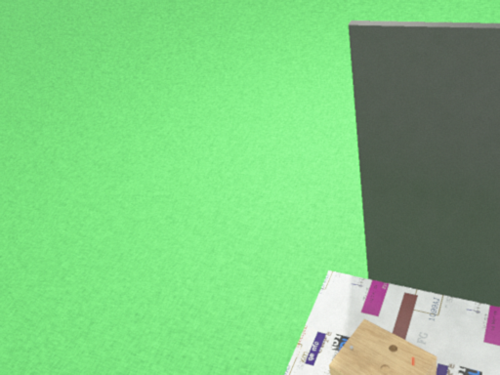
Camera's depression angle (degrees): 40
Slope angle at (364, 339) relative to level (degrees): 0
